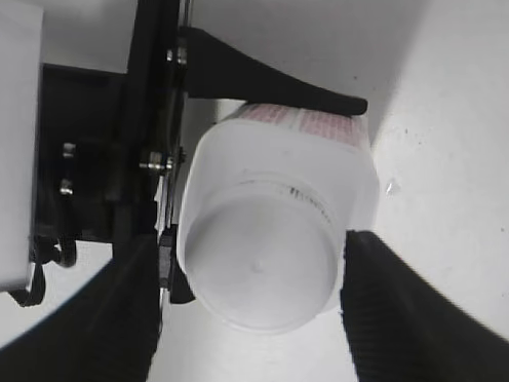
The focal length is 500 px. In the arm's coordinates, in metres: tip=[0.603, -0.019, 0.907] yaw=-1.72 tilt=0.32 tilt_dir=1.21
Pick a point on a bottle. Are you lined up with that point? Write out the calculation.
Bottle: pixel (282, 178)
Going straight down, the gripper lands at: (254, 265)
Offset right in the picture ≈ 0.003 m
Offset up in the picture ≈ 0.017 m
Picture right, in the arm's axes = (cos(yaw), sin(yaw)) = (cos(-1.72), sin(-1.72)) = (-0.149, -0.989)
Picture up, in the arm's axes = (-sin(yaw), cos(yaw)) = (0.989, -0.149)
Move = offset right · picture right + offset up · picture up = 0.003 · (-0.149, -0.989) + 0.017 · (0.989, -0.149) = (0.016, -0.005) m
Target = tip + move = (0.603, -0.019) + (0.016, -0.005) = (0.619, -0.024) m
Distance to move = √(0.016² + (-0.005)²) = 0.017 m
Lined up (within 0.02 m)? 0.017 < 0.02, so yes
